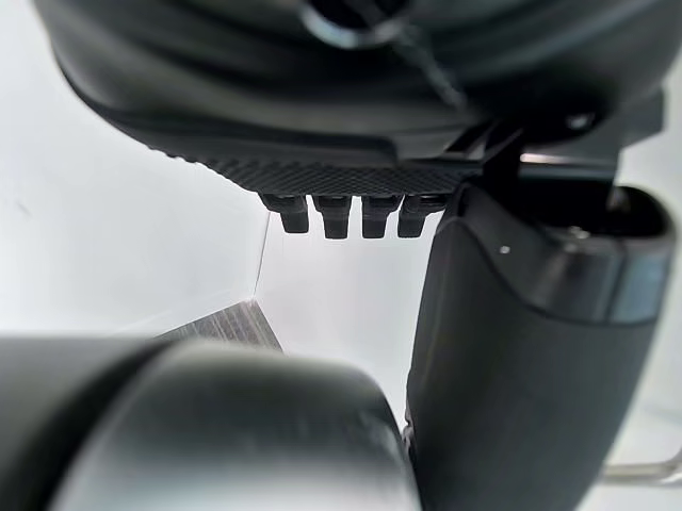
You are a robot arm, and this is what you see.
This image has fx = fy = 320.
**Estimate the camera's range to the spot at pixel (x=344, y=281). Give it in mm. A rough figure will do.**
I'd estimate 389 millimetres.

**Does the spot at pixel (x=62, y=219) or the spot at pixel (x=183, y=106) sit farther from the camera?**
The spot at pixel (x=62, y=219), it's more distant.

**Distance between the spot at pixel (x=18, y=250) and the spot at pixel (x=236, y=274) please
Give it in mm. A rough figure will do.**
313 millimetres or so.

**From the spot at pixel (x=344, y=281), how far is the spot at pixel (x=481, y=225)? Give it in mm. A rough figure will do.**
Straight line: 342 millimetres.

